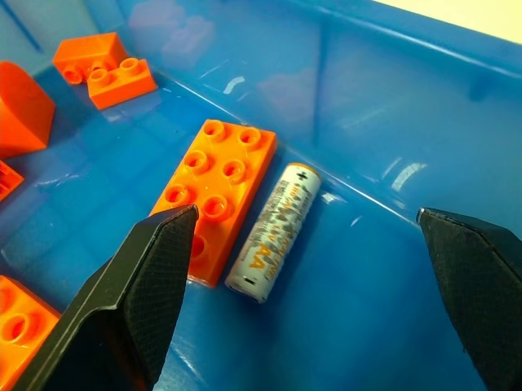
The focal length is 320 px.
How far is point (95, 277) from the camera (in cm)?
6.2
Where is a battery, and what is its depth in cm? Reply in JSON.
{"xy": [258, 265], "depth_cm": 9.8}
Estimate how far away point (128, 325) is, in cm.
5.6
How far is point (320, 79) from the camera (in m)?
0.100
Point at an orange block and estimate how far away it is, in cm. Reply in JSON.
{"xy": [218, 177], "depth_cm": 12.0}
